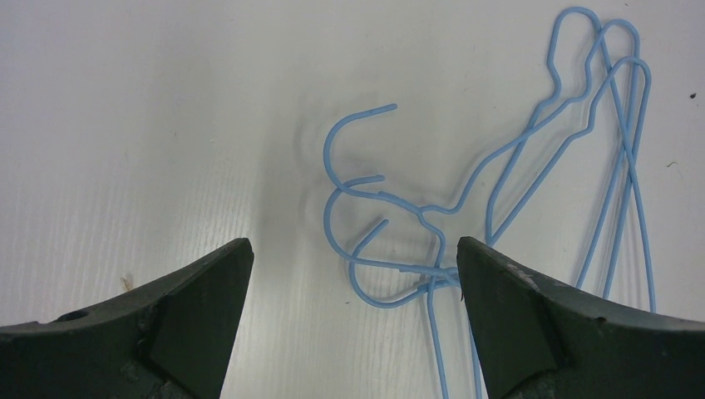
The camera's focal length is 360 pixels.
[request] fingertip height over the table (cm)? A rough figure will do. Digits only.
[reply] 9
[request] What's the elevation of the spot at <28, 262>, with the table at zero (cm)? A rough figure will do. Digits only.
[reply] 0
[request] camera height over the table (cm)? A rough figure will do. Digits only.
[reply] 24
